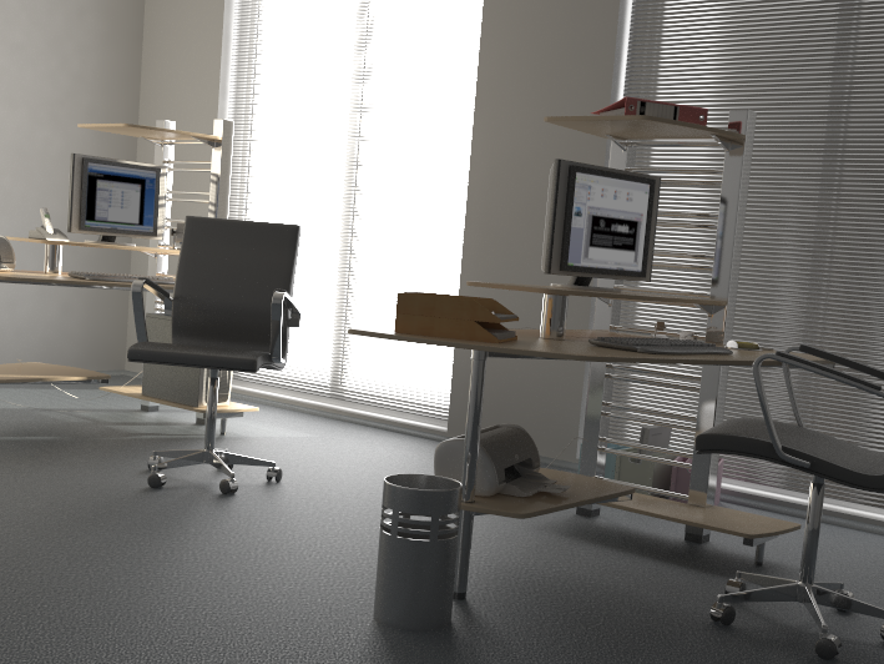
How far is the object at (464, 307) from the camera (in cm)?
322.5
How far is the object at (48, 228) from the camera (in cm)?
523.1
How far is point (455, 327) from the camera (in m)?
3.201
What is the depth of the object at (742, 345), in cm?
382.2
